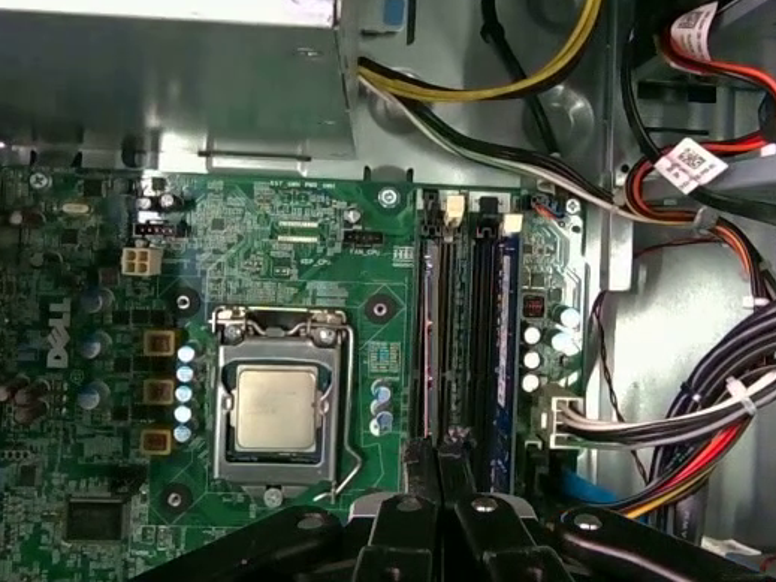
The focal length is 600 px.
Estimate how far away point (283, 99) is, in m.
0.139
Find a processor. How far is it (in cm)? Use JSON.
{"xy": [277, 412], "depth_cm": 22.2}
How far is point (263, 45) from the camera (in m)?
0.099
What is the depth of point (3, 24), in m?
0.094
